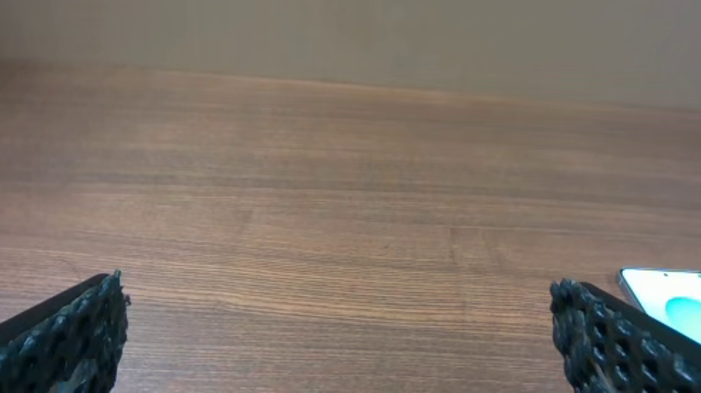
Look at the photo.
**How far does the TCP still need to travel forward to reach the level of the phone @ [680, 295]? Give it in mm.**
173

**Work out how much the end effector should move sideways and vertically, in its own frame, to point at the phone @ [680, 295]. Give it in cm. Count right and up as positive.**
[23.6, -17.1]

